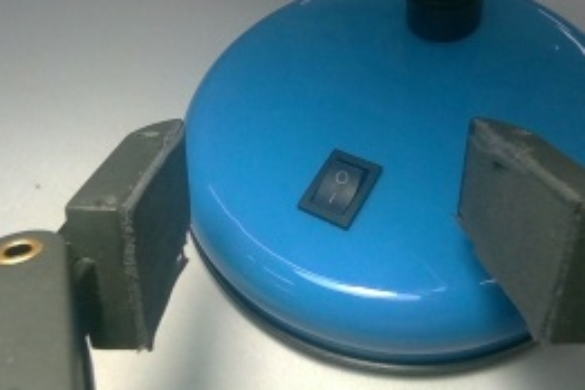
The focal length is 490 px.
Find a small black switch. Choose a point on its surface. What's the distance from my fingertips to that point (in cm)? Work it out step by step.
Where the fingertips would meet: pixel (328, 196), depth ≈ 11.2 cm
Small black switch: pixel (339, 189), depth ≈ 12.9 cm
Ahead = object depth - fingertip depth = 12.9 - 11.2 = 1.7 cm
Right of the fingertips ≈ 0.4 cm
Down from the fingertips ≈ -0.1 cm
Straight-line distance = sqrt(ahead^2 + right^2 + down^2) = sqrt(1.7^2 + 0.4^2 + (-0.1)^2) = 1.7 cm
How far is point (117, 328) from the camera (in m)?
0.075
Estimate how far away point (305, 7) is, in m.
0.174
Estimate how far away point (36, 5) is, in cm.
25.1
